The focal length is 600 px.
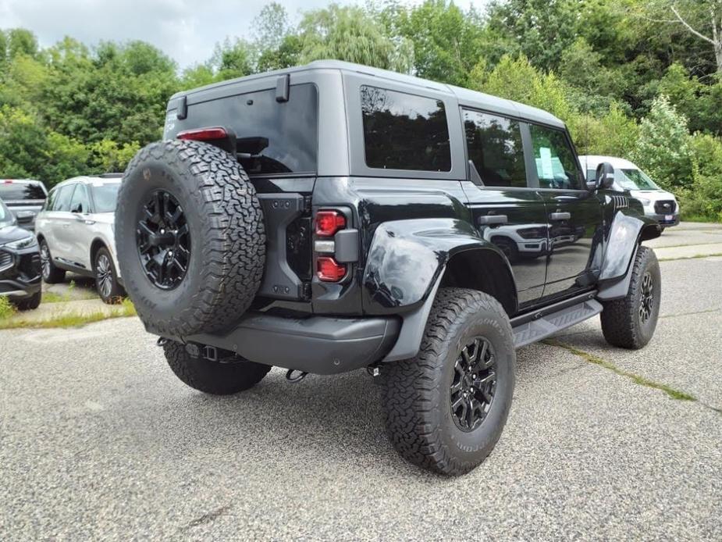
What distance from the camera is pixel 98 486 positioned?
108 inches

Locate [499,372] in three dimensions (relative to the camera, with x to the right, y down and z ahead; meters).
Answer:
(0.71, 0.52, 3.05)

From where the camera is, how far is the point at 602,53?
121 feet

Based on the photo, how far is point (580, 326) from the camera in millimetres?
5898

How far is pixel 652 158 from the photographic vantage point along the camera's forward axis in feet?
66.8

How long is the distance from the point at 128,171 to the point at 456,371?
1.83 metres

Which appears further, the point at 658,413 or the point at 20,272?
the point at 20,272

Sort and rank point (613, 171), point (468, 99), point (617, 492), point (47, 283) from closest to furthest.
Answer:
point (617, 492) < point (468, 99) < point (613, 171) < point (47, 283)

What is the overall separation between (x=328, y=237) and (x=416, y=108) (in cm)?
98

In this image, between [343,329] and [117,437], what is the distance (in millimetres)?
1635

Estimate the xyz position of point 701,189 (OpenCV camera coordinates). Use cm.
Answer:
(1093, -262, 1912)

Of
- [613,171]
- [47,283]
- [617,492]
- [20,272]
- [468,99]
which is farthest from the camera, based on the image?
[47,283]

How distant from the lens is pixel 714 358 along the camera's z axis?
462cm

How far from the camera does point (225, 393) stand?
391 cm

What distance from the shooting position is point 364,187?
2.64 m

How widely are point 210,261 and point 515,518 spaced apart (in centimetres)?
163

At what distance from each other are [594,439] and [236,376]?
2.19 m

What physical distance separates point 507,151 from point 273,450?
230 cm

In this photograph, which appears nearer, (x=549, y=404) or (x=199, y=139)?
(x=199, y=139)

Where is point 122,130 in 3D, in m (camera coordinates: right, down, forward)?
(-11.36, -6.69, 28.42)

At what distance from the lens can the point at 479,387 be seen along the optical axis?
296 cm

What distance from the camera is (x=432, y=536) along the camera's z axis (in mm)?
2316

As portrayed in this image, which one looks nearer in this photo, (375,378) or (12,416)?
(375,378)
